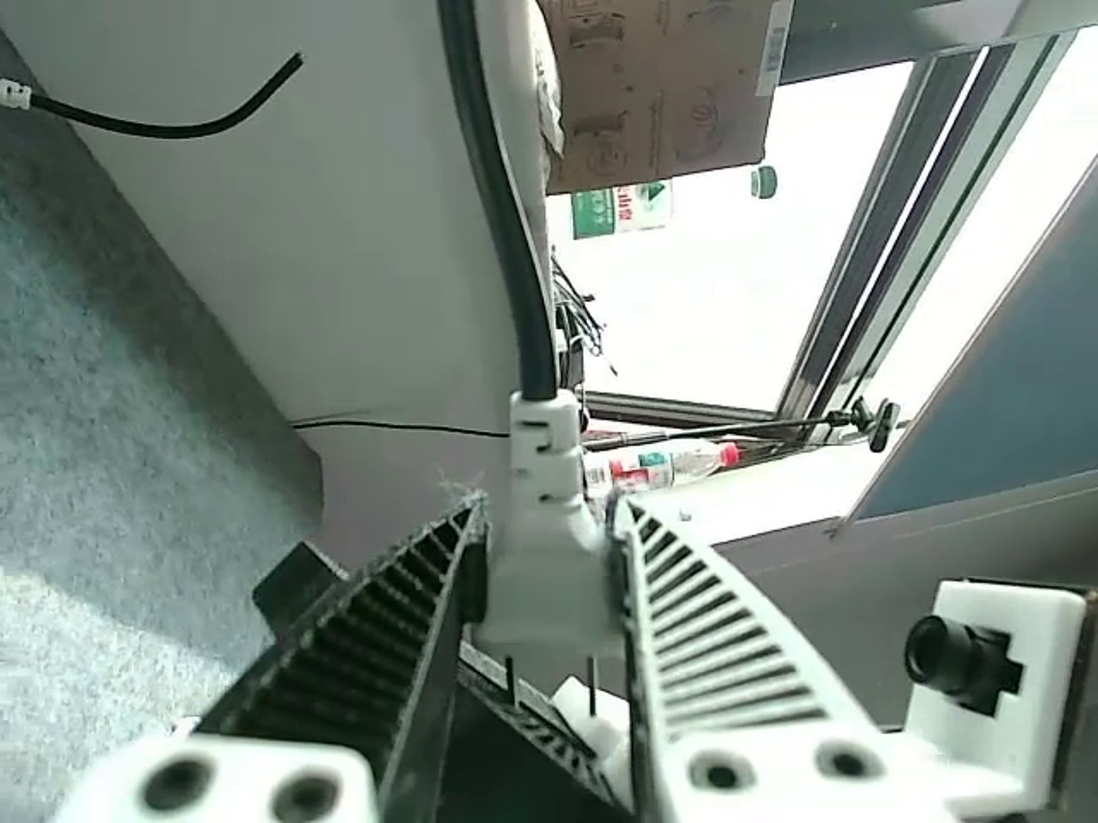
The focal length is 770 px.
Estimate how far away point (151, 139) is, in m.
0.468
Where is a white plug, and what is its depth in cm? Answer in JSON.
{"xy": [551, 595], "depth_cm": 11.9}
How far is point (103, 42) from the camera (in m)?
0.410
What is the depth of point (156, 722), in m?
0.388
